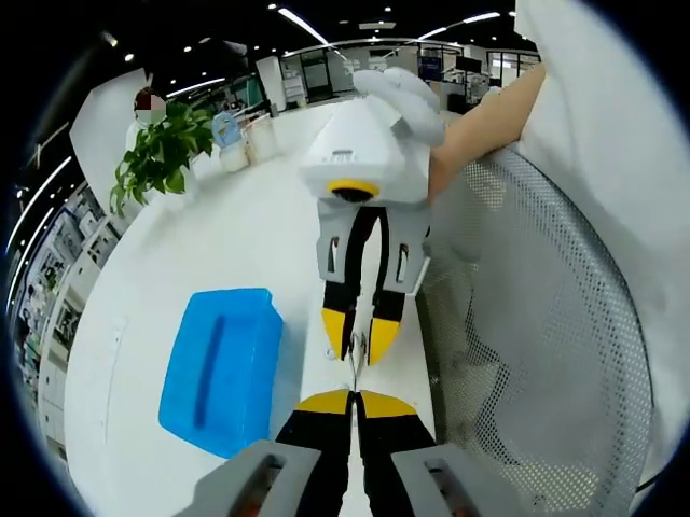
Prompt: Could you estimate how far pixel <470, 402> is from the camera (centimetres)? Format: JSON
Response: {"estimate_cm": 18.7}

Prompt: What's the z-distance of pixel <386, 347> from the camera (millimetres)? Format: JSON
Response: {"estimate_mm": 172}

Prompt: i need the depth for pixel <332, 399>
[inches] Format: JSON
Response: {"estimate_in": 3.7}

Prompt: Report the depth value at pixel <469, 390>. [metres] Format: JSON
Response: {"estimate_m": 0.195}

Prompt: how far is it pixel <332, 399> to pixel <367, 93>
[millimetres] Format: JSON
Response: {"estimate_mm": 149}

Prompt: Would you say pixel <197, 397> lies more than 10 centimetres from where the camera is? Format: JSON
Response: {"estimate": true}

